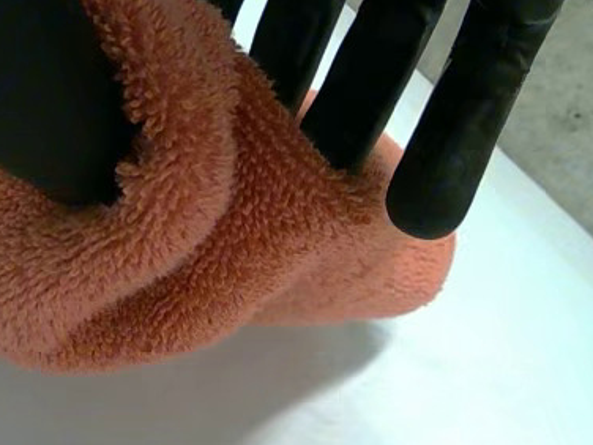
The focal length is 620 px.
How distant is the orange towel at 131,242 from the surface at 420,172? No need to be exact. Answer: around 0.06 m
Is the camera closer to the surface at 420,172 than to the orange towel at 131,242? True or false? Answer: false
Depth estimate for the surface at 218,258, please. No need to be exact. Answer: around 0.12 m
